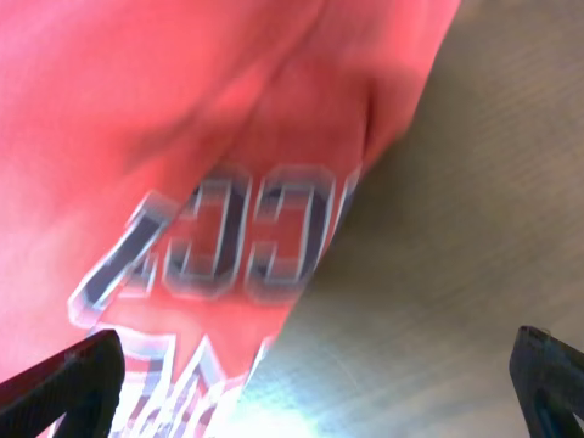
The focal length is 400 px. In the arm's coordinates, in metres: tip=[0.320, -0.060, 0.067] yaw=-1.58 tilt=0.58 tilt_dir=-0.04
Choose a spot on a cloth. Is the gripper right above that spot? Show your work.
Cloth: pixel (162, 132)
Where the gripper would land: (310, 323)
Offset right in the picture ≈ -0.066 m
Offset up in the picture ≈ 0.082 m
Picture right, in the arm's axes = (cos(yaw), sin(yaw)) = (cos(-1.58), sin(-1.58)) = (-0.009, -1.000)
Picture up, in the arm's axes = (-sin(yaw), cos(yaw)) = (1.000, -0.009)
Move = offset right × picture right + offset up × picture up = -0.066 × (-0.009, -1.000) + 0.082 × (1.000, -0.009) = (0.083, 0.065) m
New position = tip + move = (0.320, -0.060) + (0.083, 0.065) = (0.403, 0.005) m
Distance to move = √(0.083² + 0.065²) = 0.105 m
Lined up (within 0.02 m)? 0.105 ≥ 0.02, so no
